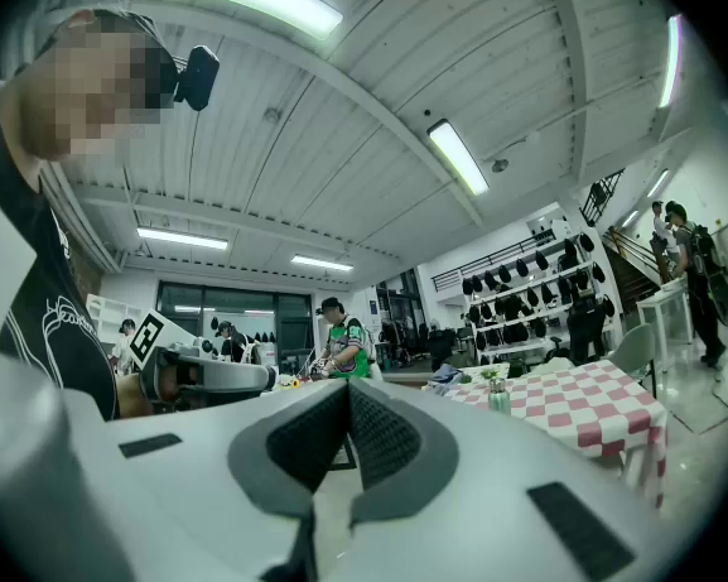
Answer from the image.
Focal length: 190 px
closer one (point (433, 245), point (504, 179)) = point (504, 179)
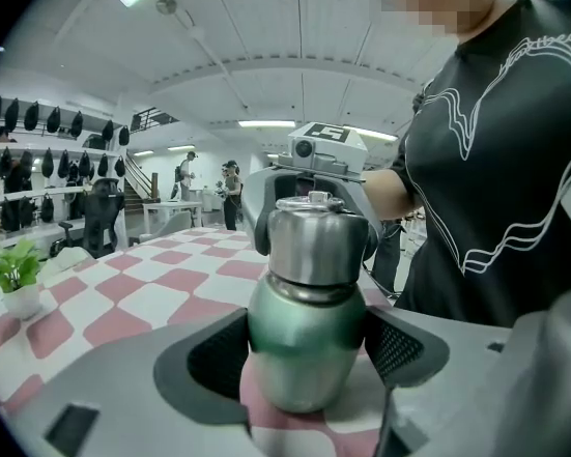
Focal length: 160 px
closer one (point (373, 111), point (180, 155)) = point (373, 111)
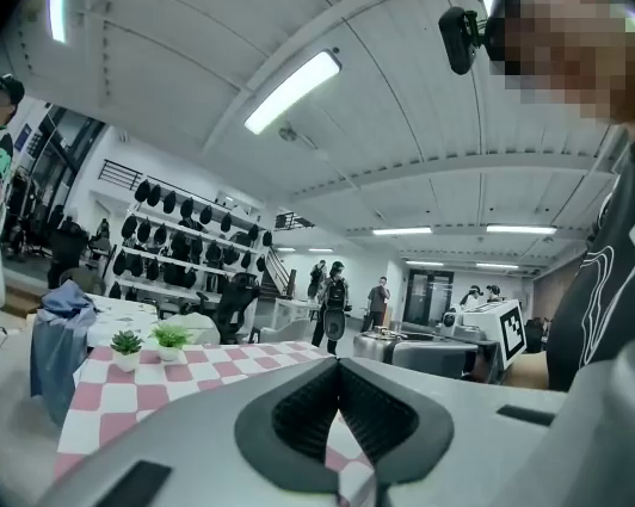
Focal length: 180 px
closer one (point (204, 155), point (441, 366)) = point (441, 366)
